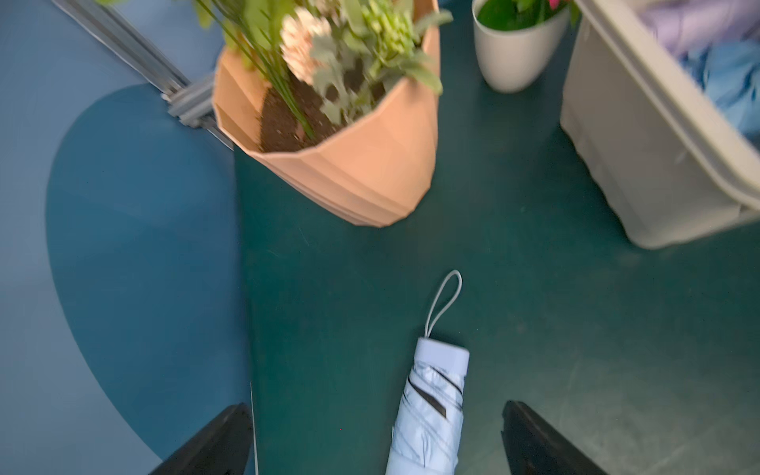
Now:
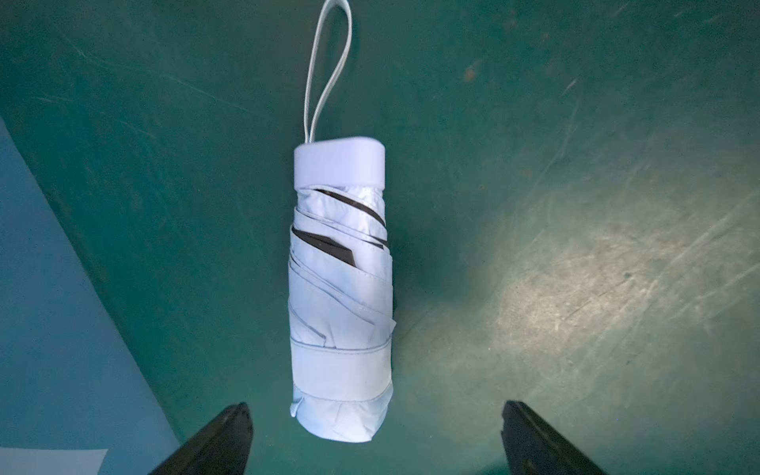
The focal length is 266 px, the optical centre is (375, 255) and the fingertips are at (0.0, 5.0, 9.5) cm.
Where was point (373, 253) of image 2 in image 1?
[456, 413]
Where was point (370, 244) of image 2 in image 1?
[455, 407]
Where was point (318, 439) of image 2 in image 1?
out of view
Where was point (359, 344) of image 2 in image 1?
[439, 468]
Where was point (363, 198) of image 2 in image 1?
[455, 380]
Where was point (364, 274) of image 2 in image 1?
[449, 424]
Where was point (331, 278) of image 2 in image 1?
[430, 421]
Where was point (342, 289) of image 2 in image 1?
[435, 430]
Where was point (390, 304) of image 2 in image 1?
[457, 448]
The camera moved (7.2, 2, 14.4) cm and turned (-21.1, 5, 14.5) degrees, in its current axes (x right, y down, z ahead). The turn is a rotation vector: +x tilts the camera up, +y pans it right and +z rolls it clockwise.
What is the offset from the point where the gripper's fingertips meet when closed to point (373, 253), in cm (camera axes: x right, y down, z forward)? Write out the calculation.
In image 1: (456, 413)
Lens distortion: small
Without the rotation = (456, 413) rotated by (21.1, -5, -14.5) degrees = (444, 281)
Disparity in x = 444 - 373 = 71 px
Pixels from centre = 444 - 375 = 69 px
Depth = (focal length × move right - pixels from centre × move ahead) / disparity = (266 × 7.2 - 69 × 14.4) / 71 = (1915.2 - 993.6) / 71 = 921.6 / 71 = 13.0 cm
Right of the camera = (x - centre x) × depth / focal length = (373 - 375) × 13.0 / 266 = -0.1 cm
Down from the camera = (y - centre y) × depth / focal length = (253 - 255) × 13.0 / 266 = -0.1 cm
Offset = (right, down, depth) - fingertips = (-0.1, -0.1, 13.0) - (0.0, 5.0, 9.5) = (-0.1, -5.1, 3.5) cm
Between the fingers? no
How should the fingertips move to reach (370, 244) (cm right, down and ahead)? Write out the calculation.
In image 1: (455, 407)
Lens distortion: small
Without the rotation = (455, 407) rotated by (21.1, -5, -14.5) degrees = (442, 276)
Disparity in x = 442 - 370 = 72 px
Pixels from centre = 442 - 375 = 67 px
Depth = (focal length × move right - pixels from centre × move ahead) / disparity = (266 × 7.2 - 67 × 14.4) / 72 = (1915.2 - 964.8) / 72 = 950.4 / 72 = 13.2 cm
Right of the camera = (x - centre x) × depth / focal length = (370 - 375) × 13.2 / 266 = -0.2 cm
Down from the camera = (y - centre y) × depth / focal length = (244 - 255) × 13.2 / 266 = -0.5 cm
Offset = (right, down, depth) - fingertips = (-0.2, -0.5, 13.2) - (0.0, 5.0, 9.5) = (-0.2, -5.5, 3.7) cm
Between the fingers? no
